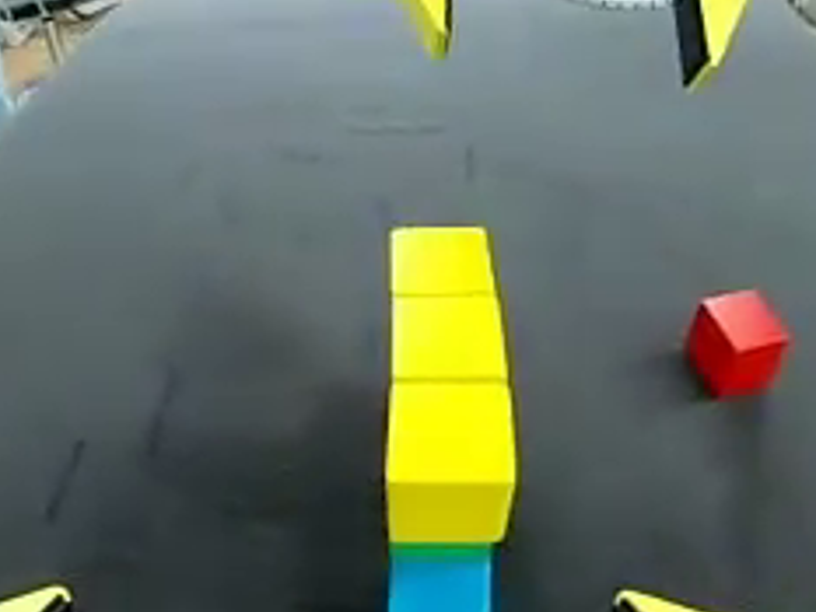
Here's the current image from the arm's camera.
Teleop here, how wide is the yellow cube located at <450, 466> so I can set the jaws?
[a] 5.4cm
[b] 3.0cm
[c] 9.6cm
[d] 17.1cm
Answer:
b
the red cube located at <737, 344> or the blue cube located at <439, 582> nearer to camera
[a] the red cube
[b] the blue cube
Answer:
b
